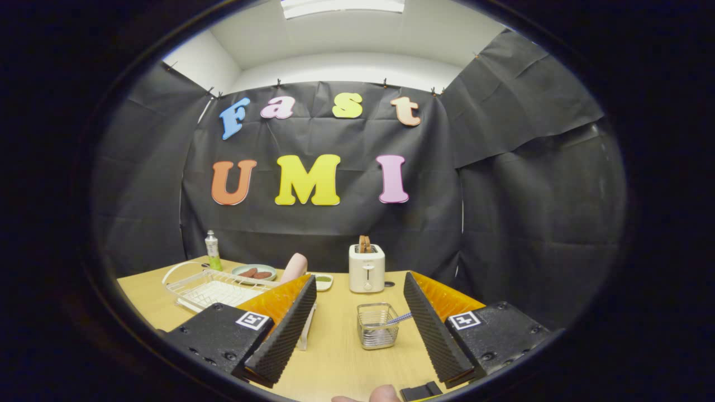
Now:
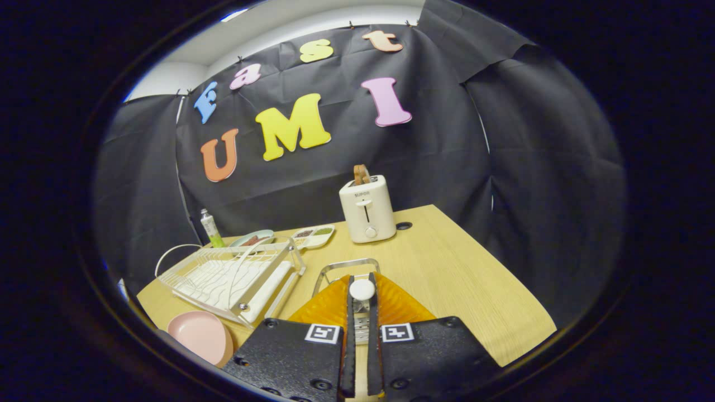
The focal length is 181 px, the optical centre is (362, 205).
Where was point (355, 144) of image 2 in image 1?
[358, 213]
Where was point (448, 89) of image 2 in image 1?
[444, 174]
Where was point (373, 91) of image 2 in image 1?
[384, 167]
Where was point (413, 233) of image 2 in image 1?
[396, 290]
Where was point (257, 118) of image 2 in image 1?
[278, 160]
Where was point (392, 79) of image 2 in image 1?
[402, 158]
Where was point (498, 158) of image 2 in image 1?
[468, 238]
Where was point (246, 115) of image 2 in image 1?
[268, 151]
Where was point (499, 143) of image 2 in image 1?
[473, 225]
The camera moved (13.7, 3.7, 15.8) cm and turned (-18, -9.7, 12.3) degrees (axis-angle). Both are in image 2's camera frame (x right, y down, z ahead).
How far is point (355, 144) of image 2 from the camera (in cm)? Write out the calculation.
In image 1: (358, 213)
Lens distortion: too large to triangulate
Depth by eye ≈ 71.6 cm
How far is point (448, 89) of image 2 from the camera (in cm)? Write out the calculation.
In image 1: (444, 174)
Lens distortion: too large to triangulate
Depth by eye ≈ 59.3 cm
